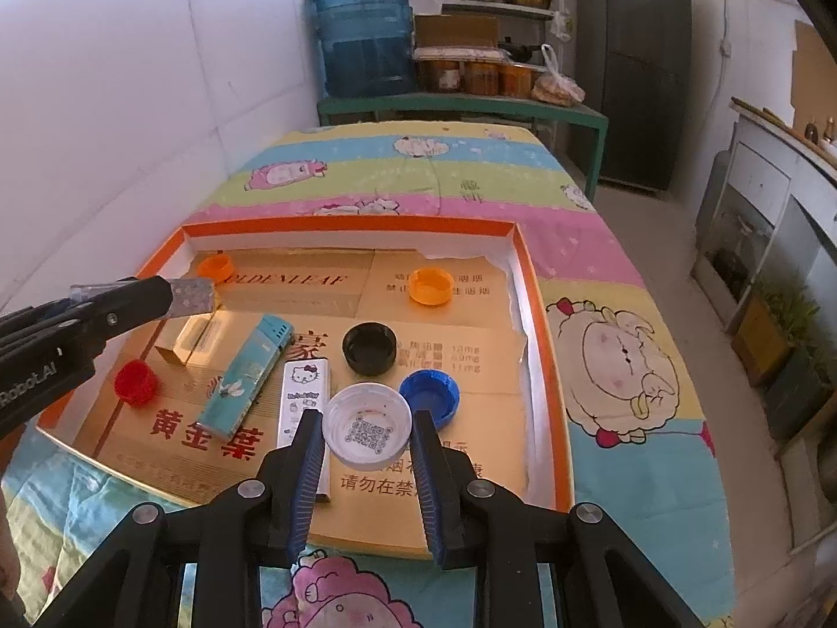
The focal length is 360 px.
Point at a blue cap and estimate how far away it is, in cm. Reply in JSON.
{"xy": [426, 389], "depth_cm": 18.7}
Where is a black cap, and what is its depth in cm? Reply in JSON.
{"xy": [368, 345], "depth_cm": 20.4}
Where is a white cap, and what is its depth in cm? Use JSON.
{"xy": [368, 418], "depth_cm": 12.2}
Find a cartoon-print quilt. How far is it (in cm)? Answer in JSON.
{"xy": [351, 620], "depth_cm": 11.2}
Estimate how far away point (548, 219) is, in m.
0.322
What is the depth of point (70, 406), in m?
0.179
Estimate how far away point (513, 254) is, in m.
0.249
